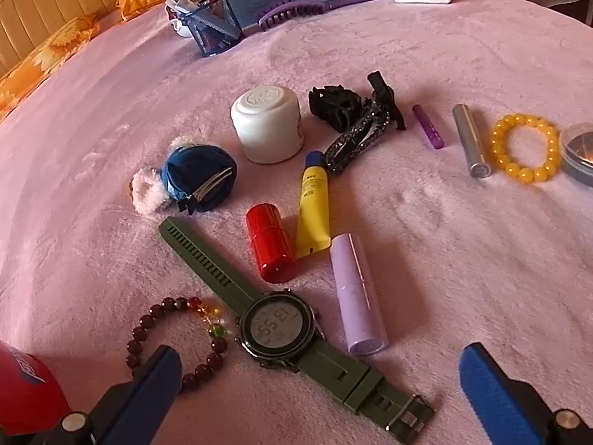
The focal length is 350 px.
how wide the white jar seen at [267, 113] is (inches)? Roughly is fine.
The white jar seen at [267, 113]: about 2 in.
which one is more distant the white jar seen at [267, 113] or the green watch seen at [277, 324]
That's the white jar.
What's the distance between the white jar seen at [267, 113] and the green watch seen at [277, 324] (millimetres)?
The distance is about 170 mm.
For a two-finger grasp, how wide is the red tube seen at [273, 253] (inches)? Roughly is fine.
About 1 in.
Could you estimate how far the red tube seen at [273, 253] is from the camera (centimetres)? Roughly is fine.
Estimated at 21 cm.
